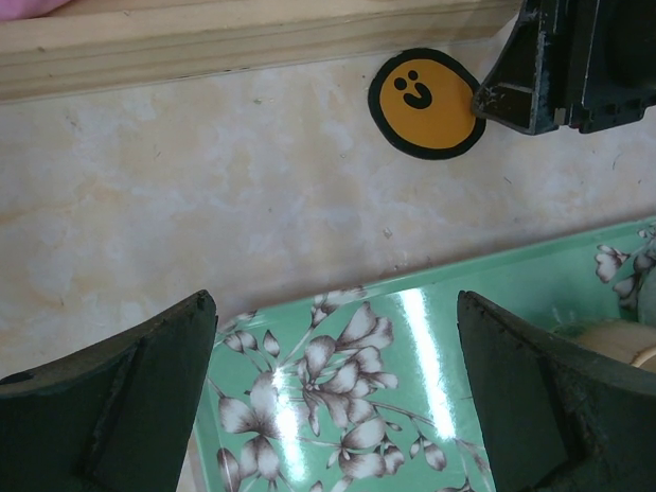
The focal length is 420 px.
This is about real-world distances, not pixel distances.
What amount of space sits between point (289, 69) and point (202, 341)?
214 millimetres

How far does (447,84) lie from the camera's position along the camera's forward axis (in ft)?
1.00

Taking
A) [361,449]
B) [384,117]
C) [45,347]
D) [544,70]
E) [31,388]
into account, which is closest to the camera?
[31,388]

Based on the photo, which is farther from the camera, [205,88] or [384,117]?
[384,117]

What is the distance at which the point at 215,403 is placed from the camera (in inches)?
10.19

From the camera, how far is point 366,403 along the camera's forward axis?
10.88 inches

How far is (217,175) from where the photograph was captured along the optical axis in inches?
10.68

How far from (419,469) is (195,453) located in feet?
0.49

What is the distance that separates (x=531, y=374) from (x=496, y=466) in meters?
0.04

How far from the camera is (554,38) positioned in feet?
0.70

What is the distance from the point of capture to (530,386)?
91 millimetres

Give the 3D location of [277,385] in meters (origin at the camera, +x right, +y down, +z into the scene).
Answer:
(-0.033, 0.090, 0.266)

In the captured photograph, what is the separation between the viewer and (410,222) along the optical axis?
0.29 metres

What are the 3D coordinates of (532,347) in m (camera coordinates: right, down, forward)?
(0.046, 0.023, 0.092)

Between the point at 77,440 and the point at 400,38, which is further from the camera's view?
the point at 400,38

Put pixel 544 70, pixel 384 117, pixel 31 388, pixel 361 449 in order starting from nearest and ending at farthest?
pixel 31 388 → pixel 544 70 → pixel 361 449 → pixel 384 117

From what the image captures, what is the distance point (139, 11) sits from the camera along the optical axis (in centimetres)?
21.7

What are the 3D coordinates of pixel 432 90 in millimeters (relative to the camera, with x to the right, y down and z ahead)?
(77, -114, 303)

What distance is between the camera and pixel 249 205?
27.4 cm

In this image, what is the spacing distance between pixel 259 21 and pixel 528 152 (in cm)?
21.8

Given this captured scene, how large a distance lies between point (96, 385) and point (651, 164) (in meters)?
0.42

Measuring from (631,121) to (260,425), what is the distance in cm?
28.8

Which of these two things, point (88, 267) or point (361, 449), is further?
point (361, 449)
